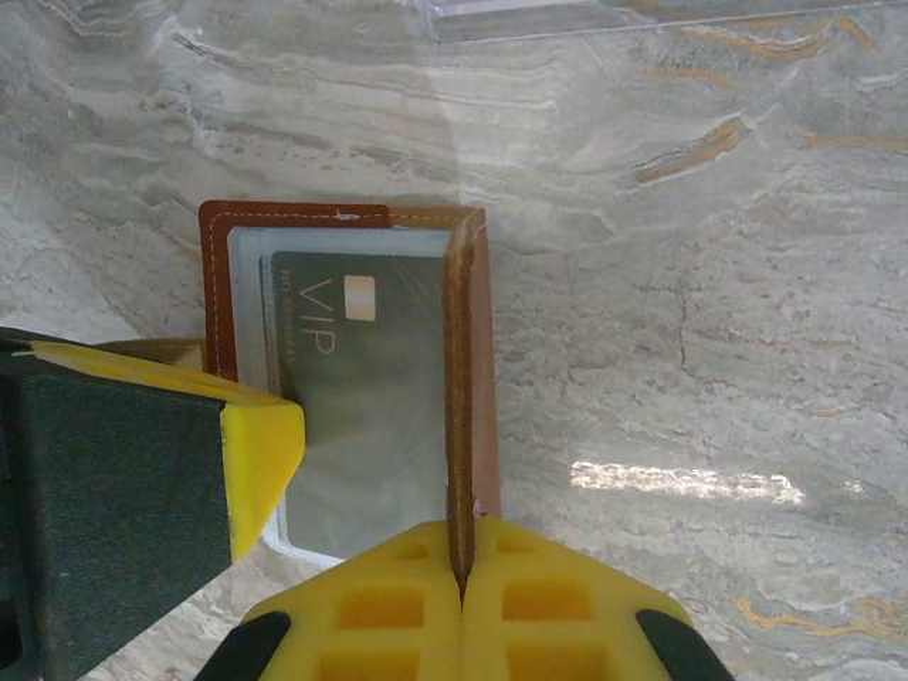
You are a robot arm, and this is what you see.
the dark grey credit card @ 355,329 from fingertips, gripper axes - 3 centimetres to the left / 1 centimetre up / 6 centimetres forward
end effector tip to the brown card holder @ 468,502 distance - 2 centimetres
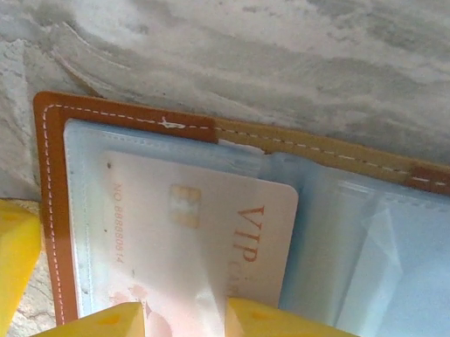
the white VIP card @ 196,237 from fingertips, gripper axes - 0 centimetres to the right / 2 centimetres up / 1 centimetre forward
